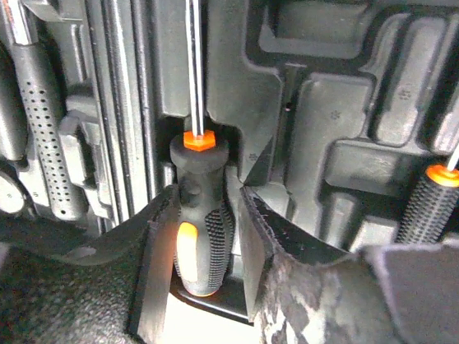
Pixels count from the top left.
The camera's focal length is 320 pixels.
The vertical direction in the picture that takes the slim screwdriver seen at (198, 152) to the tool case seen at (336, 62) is up.
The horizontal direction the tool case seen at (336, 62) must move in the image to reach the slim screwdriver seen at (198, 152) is left.
